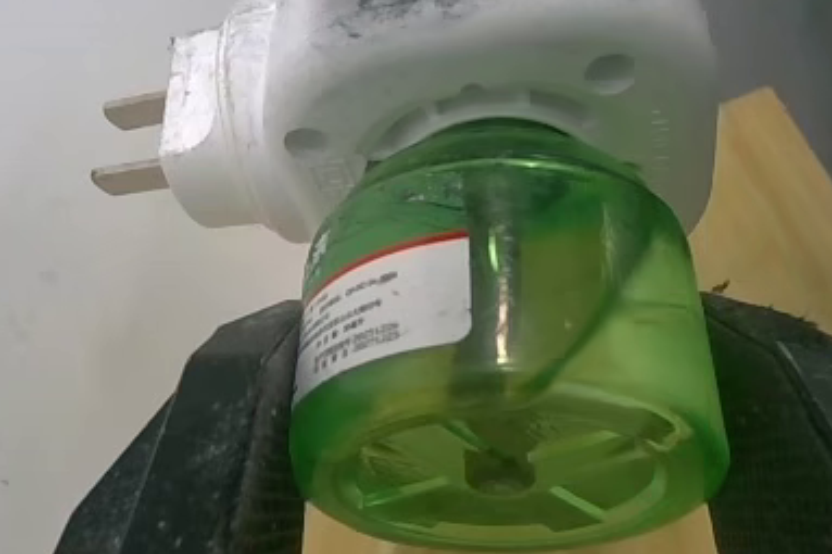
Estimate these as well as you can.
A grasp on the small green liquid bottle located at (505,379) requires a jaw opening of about 4cm.
